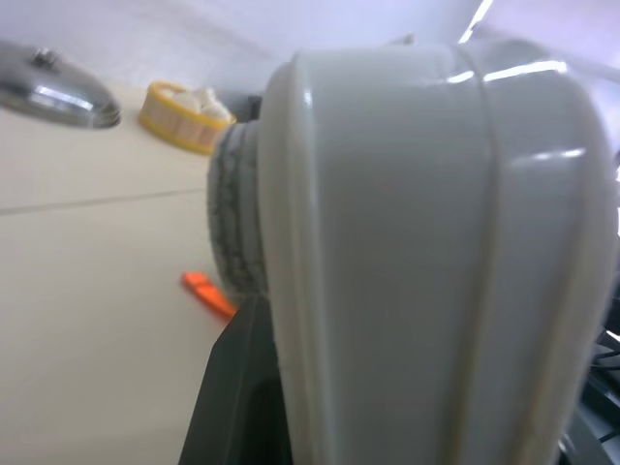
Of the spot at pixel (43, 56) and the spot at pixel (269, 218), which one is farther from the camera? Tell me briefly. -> The spot at pixel (43, 56) is the farther one.
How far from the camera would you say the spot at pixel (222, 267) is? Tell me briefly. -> Depth: 65 millimeters.
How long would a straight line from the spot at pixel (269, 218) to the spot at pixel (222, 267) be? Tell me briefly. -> That's roughly 16 millimeters.
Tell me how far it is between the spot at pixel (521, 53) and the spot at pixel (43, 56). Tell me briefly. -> 644 millimeters
